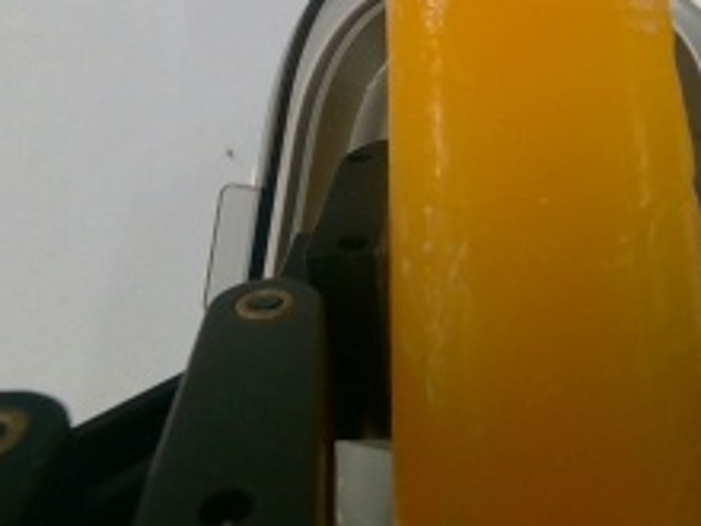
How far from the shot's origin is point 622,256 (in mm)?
69

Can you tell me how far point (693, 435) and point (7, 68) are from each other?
0.191m

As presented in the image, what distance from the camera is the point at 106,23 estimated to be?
0.628 ft

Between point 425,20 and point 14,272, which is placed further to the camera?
point 14,272

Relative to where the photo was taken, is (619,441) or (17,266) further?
(17,266)

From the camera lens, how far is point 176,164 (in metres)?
0.185

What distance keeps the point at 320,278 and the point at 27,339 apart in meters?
0.129

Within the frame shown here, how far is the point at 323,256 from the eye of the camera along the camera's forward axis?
84 millimetres

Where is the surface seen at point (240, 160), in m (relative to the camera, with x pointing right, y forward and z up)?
(-0.027, 0.182, 0.026)

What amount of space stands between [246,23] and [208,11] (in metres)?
0.011

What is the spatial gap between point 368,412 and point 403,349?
0.057 ft

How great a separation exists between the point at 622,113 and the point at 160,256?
0.449 feet

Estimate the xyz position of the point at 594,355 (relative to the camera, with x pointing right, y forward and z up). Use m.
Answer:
(0.025, 0.069, -0.010)

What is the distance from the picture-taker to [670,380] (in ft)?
0.222

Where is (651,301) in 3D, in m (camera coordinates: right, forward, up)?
(0.031, 0.069, -0.004)

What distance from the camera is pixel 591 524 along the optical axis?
67mm

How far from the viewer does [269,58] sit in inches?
7.19

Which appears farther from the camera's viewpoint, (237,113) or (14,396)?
(237,113)

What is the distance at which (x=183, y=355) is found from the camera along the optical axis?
0.593 ft

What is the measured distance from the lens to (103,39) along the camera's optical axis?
0.191 m

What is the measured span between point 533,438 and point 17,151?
168 mm
